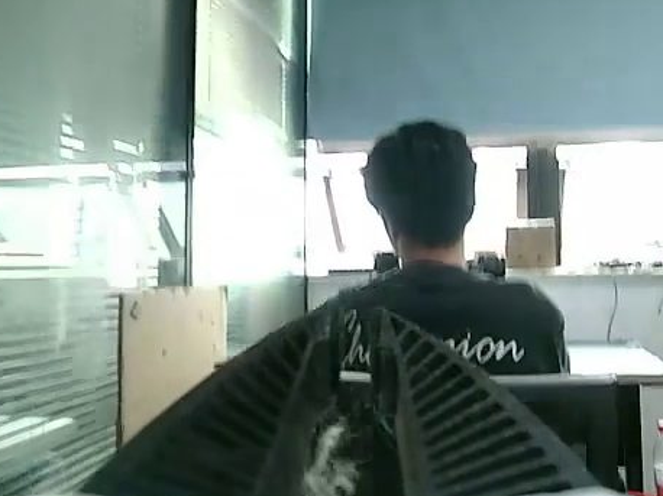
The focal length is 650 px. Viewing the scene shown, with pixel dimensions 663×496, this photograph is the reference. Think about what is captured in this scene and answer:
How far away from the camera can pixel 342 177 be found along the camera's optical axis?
2525 mm

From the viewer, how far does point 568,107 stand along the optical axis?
2.223 m

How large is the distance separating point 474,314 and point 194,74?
113.3 centimetres

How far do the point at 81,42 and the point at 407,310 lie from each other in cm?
89.2

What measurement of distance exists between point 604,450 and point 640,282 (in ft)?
5.270

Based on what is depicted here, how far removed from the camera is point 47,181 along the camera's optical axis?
1279mm

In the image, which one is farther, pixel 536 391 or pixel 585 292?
pixel 585 292

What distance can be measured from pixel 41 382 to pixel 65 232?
28.3 cm

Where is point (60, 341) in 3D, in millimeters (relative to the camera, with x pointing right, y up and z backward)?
(-514, -178, -1311)

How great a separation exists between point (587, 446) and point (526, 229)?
167.0 centimetres

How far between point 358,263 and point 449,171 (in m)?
1.529

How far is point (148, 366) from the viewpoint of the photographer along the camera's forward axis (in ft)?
4.761

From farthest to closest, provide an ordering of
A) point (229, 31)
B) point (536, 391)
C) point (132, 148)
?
point (229, 31) > point (132, 148) > point (536, 391)

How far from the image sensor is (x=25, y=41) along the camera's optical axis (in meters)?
1.222

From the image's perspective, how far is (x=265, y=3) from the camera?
7.052ft

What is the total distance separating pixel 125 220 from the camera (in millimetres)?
1489

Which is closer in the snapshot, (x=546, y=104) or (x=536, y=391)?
(x=536, y=391)

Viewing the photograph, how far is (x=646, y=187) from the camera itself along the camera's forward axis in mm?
2292

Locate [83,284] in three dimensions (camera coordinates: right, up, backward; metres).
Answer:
(-0.494, -0.071, -1.367)

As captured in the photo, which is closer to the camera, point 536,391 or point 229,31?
point 536,391

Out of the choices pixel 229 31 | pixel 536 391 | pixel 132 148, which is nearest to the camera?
pixel 536 391

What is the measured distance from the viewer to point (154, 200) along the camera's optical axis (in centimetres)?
159.0

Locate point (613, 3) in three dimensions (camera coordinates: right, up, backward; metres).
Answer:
(0.974, 0.848, -2.161)
